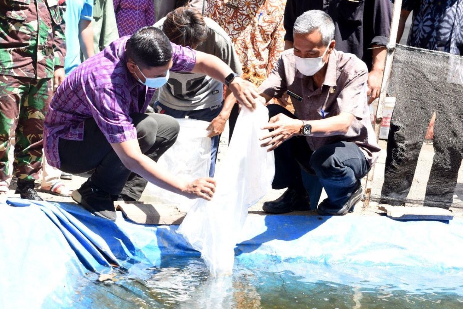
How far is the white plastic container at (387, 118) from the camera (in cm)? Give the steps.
Edge pixels: (391, 96), (382, 139)
True size ~ 32.4 cm
Size in the image = sqrt((391 - 382)**2 + (139 - 96)**2) = 44 px
Focal length ~ 590 px
Distance = focal length * true size / size in the image = 590 * 32.4 / 44 = 434.5 cm
